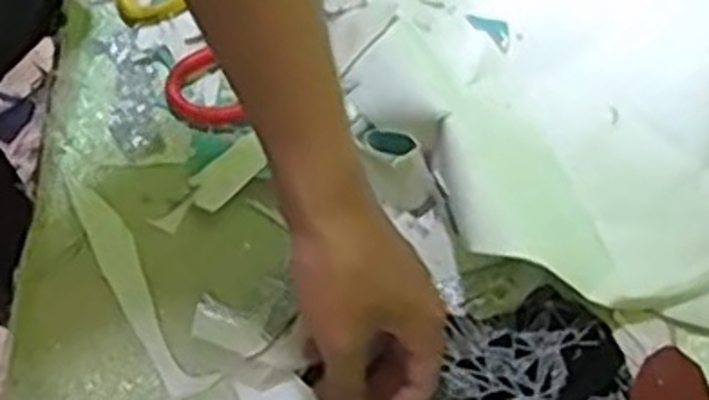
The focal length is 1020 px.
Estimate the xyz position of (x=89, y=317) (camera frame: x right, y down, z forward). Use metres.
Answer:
(-0.154, 0.068, 0.588)

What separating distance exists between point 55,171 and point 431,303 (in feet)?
0.821

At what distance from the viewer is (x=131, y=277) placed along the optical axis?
593 mm

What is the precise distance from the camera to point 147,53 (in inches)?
24.93

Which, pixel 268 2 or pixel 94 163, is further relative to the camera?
pixel 94 163

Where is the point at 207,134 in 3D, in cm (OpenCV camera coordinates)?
(-8.9, -3.9, 61.8)

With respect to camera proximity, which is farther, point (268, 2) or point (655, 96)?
point (655, 96)

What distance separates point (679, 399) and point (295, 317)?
214mm

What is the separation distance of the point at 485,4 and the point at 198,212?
219 millimetres

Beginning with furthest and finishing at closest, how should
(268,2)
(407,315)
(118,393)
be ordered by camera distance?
(118,393) > (407,315) > (268,2)

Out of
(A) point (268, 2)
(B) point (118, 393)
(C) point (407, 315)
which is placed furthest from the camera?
(B) point (118, 393)

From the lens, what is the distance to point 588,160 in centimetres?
61.2

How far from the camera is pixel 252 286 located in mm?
588

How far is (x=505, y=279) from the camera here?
592 millimetres

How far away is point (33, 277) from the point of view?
0.598 meters

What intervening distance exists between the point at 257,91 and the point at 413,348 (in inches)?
6.10

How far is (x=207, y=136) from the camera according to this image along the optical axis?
0.618 m

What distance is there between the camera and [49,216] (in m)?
0.603

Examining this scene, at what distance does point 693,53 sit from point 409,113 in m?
0.185

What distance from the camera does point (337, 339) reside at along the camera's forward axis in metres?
0.478

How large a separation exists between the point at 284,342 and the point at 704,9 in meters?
0.326

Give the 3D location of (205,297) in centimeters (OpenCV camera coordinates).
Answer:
(-8.6, 5.7, 58.7)

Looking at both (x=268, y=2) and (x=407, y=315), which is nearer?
(x=268, y=2)
